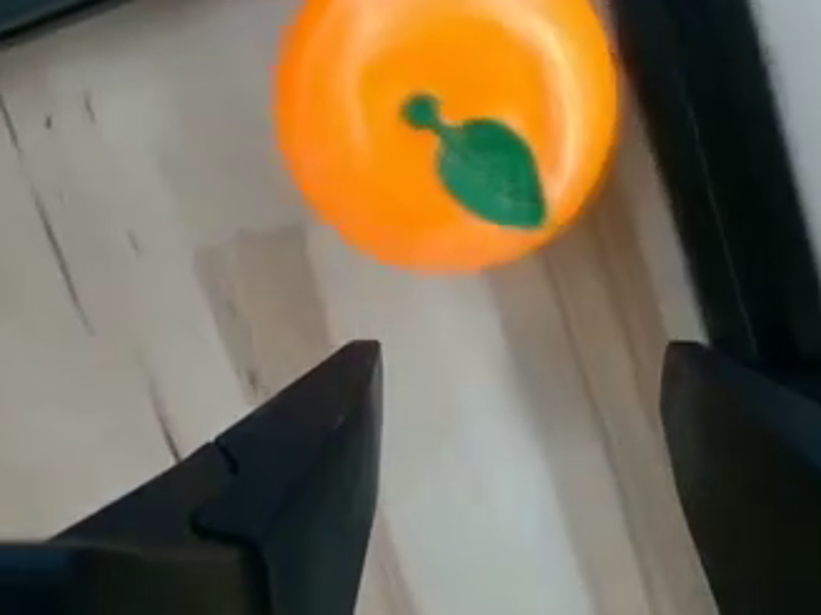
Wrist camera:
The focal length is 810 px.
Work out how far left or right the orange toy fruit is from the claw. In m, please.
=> Left by 0.012 meters
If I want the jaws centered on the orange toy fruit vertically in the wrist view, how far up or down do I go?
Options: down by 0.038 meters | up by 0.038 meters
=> up by 0.038 meters
